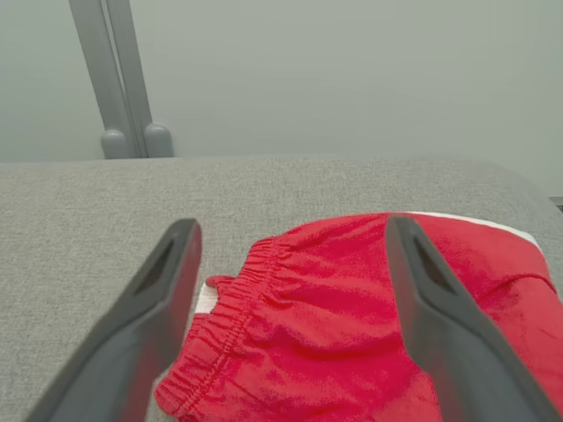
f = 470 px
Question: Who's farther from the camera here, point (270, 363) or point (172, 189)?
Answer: Point (172, 189)

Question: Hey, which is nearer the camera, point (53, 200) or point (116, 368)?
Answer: Point (116, 368)

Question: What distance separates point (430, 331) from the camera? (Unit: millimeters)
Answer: 79 mm

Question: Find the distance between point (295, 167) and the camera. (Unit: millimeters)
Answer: 399 mm

